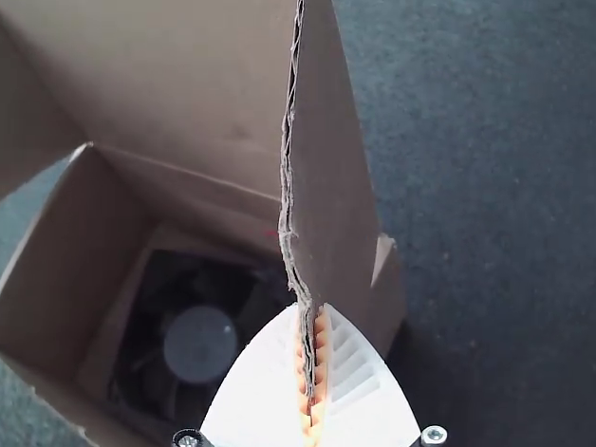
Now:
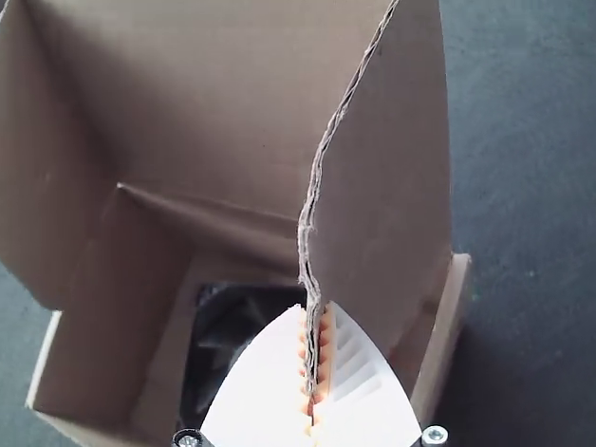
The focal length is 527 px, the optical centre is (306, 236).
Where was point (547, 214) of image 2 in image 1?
[468, 195]
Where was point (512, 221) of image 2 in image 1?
[431, 203]
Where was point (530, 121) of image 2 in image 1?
[454, 102]
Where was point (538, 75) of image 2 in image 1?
[467, 57]
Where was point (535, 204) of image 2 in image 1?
[456, 186]
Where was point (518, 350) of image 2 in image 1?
[435, 334]
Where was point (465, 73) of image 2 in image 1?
[390, 58]
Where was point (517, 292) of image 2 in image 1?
[434, 275]
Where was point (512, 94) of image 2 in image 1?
[438, 77]
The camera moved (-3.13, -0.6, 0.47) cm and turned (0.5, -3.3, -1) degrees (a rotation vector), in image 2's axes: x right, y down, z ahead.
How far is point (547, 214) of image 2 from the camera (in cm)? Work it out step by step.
In image 1: (468, 195)
Lens distortion: too large to triangulate
Depth ≈ 27.3 cm
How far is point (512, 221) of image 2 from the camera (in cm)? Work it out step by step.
In image 1: (431, 203)
Lens distortion: too large to triangulate
Depth ≈ 27.8 cm
